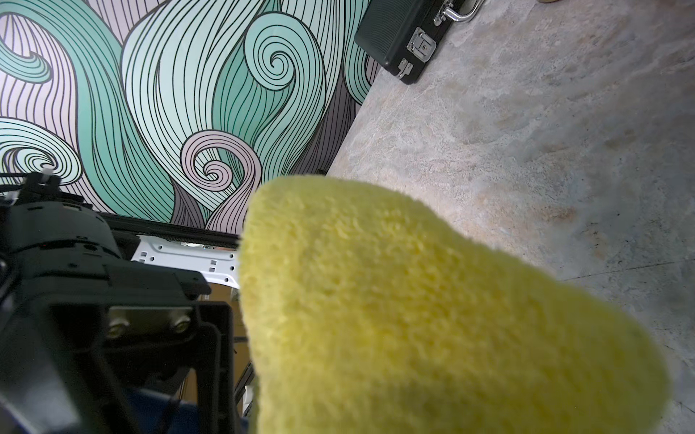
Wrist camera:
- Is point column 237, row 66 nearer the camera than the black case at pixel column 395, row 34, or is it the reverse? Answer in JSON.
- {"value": "black case at pixel column 395, row 34"}
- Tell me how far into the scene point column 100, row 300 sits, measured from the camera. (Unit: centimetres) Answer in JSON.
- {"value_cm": 7.4}
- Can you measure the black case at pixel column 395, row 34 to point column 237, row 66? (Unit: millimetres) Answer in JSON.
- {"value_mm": 331}
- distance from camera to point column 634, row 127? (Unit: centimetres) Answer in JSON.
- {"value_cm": 18.4}
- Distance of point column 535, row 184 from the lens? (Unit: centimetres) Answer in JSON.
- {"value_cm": 23.1}
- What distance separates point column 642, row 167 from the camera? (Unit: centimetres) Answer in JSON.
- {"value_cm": 17.6}
